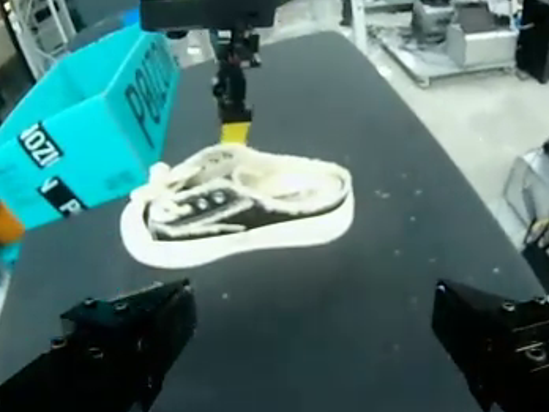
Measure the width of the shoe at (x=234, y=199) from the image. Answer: 4 in
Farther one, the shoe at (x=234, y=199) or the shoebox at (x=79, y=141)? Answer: The shoebox
